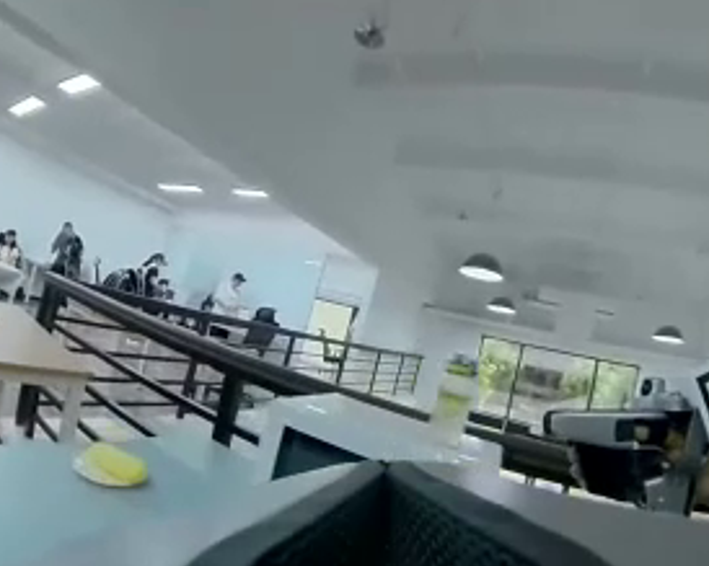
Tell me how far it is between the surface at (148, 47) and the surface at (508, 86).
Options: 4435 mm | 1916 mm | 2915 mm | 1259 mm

2915 mm

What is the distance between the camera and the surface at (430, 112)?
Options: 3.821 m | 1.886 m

3.821 m

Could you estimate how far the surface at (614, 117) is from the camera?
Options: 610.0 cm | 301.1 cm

301.1 cm

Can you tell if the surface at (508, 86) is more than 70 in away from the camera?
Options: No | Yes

Yes

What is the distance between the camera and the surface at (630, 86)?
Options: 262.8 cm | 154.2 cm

262.8 cm

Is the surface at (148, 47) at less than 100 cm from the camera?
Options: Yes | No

No

